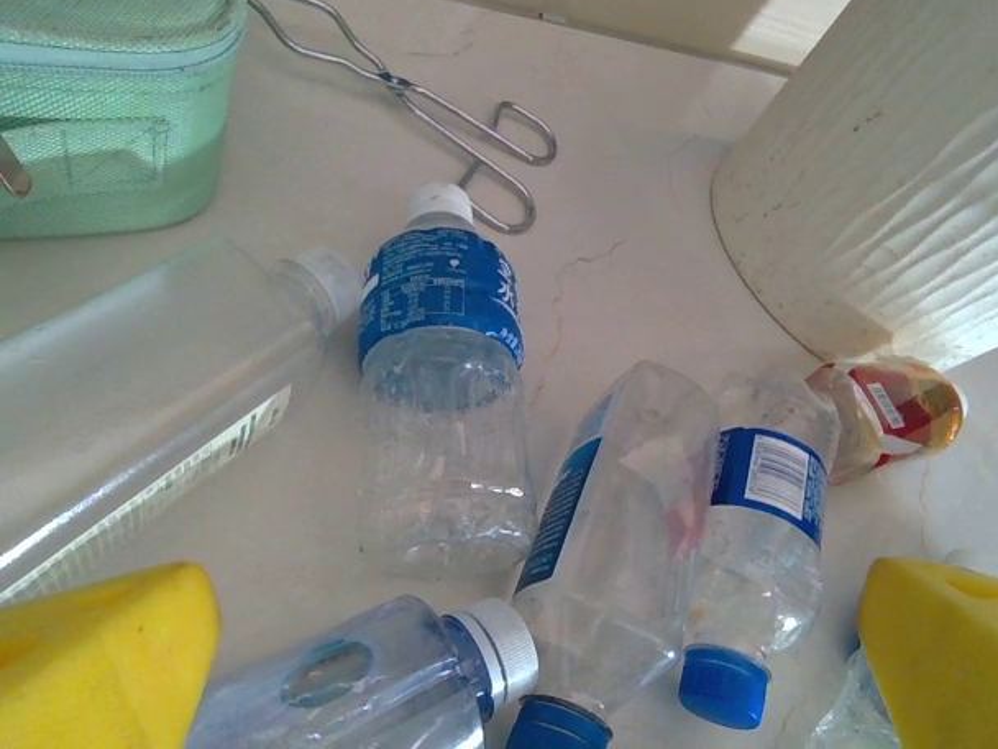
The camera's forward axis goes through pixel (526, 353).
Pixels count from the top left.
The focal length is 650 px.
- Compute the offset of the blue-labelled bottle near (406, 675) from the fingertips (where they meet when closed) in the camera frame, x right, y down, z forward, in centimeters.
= [-3.4, 5.3, 8.2]
